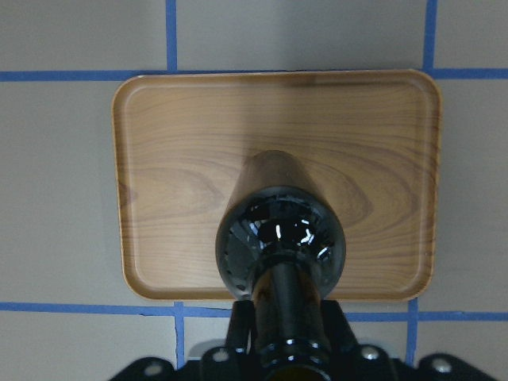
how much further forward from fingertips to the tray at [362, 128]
19.9 cm
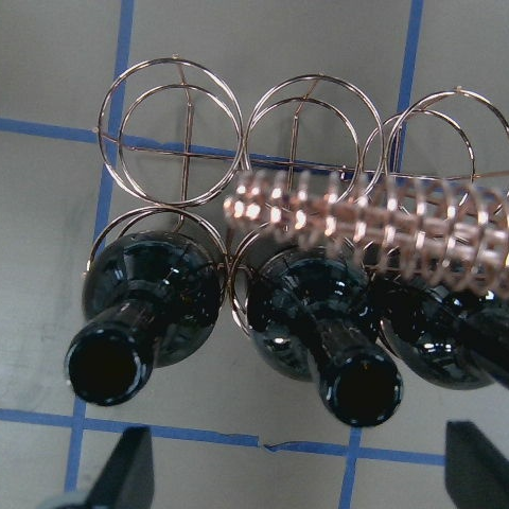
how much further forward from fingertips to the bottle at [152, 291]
6.3 cm
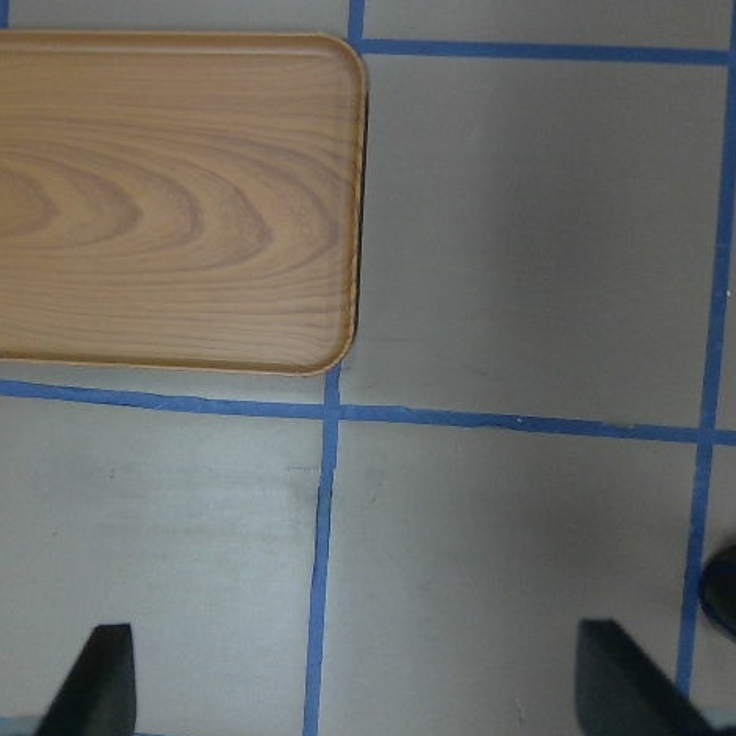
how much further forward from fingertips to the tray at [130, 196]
34.1 cm
